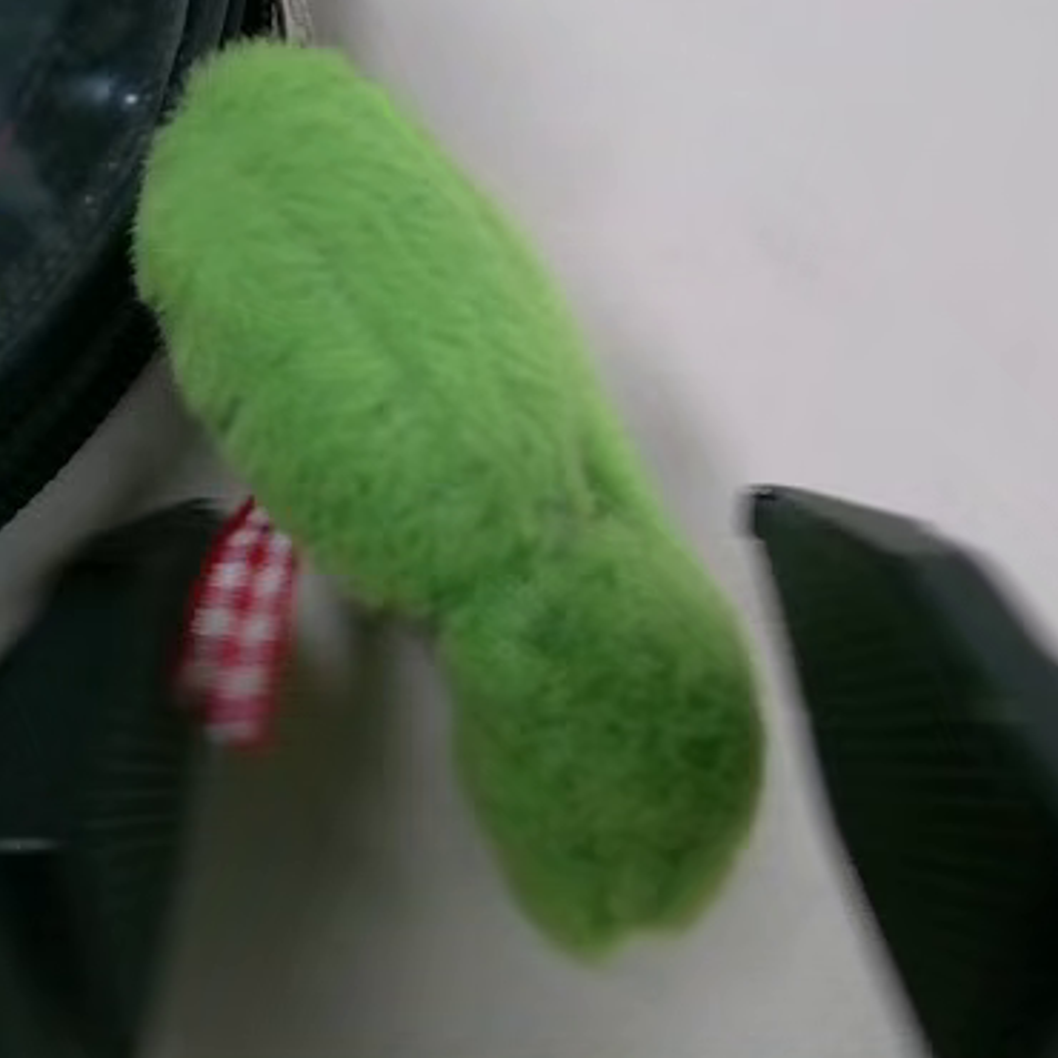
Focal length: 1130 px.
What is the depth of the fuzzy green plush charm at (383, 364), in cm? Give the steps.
Real span ≈ 7.9 cm
Edges: (190, 75), (725, 873)
Apparent span = sqrt((725 - 190)^2 + (873 - 75)^2) = 961 px
Depth = focal length * real span / apparent span = 1130 * 7.9 / 961 = 9.3 cm
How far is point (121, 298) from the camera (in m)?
0.10
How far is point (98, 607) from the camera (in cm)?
8.1
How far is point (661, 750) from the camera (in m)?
0.08
